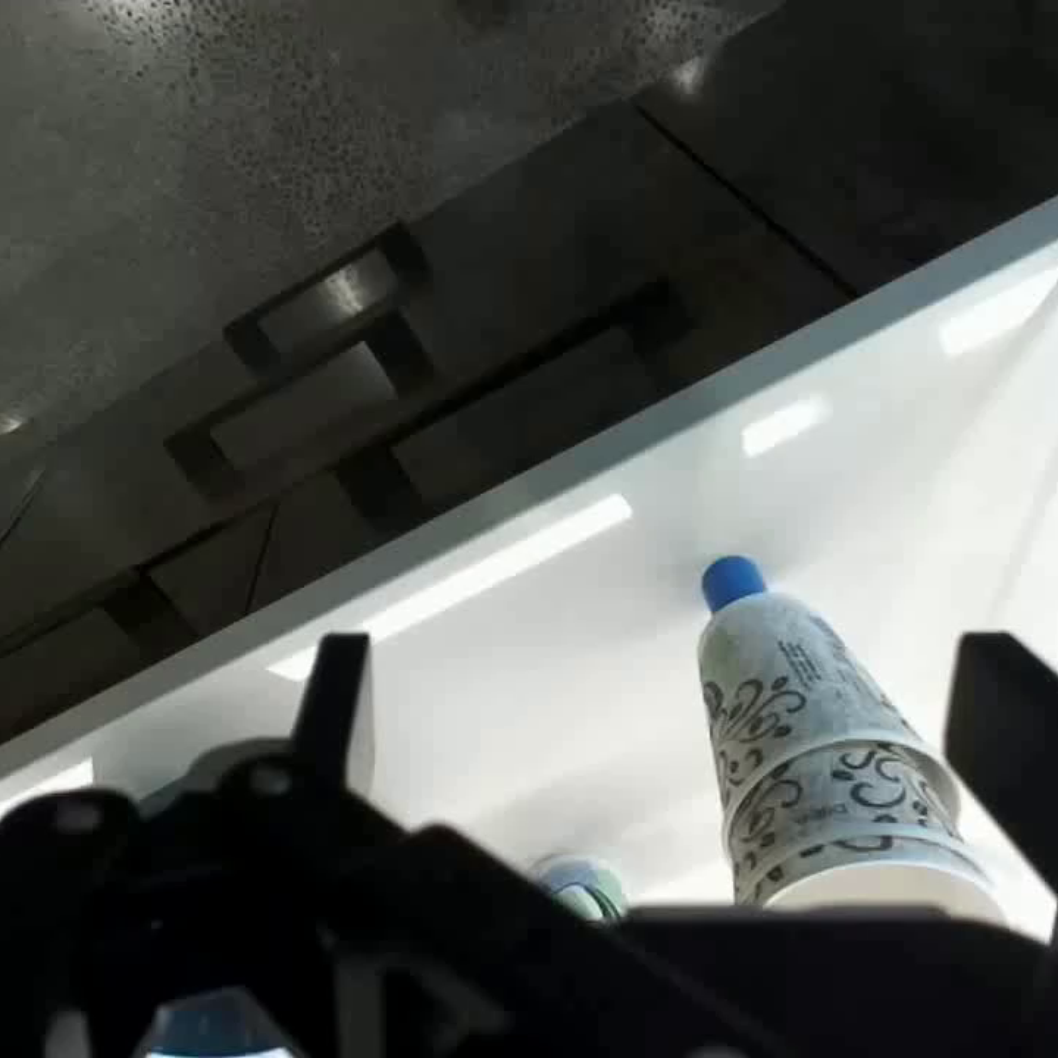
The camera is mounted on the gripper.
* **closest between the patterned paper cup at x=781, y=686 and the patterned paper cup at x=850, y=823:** patterned paper cup at x=850, y=823
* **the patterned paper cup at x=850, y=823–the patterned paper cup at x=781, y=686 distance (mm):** 76
